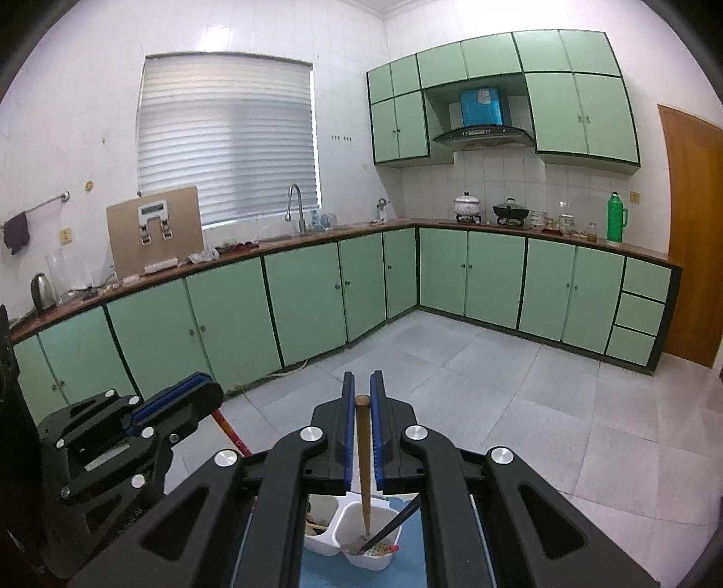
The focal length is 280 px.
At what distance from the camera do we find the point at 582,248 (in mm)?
1300

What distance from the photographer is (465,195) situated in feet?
6.755

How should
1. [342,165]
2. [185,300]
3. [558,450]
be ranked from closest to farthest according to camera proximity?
1. [558,450]
2. [185,300]
3. [342,165]

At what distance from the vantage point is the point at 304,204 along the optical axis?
6.757ft

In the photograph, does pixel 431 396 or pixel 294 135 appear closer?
pixel 431 396

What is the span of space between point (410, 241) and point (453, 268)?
0.417m

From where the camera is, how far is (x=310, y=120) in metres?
1.879

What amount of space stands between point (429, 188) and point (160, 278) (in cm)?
246.5

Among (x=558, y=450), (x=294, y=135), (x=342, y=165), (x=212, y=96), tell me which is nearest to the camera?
(x=558, y=450)

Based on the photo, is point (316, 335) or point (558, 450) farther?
point (316, 335)

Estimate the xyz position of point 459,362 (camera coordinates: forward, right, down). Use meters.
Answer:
(1.640, 0.613, 0.340)

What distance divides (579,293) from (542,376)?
24.03 inches

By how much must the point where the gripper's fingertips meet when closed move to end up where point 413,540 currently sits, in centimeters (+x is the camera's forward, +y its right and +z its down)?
(18.2, 7.9, 32.2)

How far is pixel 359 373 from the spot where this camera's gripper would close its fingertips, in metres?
1.532

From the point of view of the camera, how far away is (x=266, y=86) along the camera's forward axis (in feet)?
4.977

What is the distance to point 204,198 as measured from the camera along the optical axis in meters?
1.519

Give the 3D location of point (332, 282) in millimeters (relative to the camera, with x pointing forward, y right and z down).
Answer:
(1712, -179, -159)

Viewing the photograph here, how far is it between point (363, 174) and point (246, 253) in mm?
1560

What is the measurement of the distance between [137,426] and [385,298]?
2.061 metres

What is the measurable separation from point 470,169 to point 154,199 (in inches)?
96.60

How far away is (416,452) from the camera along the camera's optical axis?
7.3cm

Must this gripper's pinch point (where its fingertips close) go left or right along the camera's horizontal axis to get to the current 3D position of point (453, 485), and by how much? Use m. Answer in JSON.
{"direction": "right", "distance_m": 0.022}

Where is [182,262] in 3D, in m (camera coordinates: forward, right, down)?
(1.215, -0.932, -0.237)

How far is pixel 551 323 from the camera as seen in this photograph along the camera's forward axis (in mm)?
1604

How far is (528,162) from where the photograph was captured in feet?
5.788

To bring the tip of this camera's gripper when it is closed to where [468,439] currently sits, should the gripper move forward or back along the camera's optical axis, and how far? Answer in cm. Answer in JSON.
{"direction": "forward", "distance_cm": 92.9}

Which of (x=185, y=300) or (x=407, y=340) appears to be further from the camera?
(x=407, y=340)
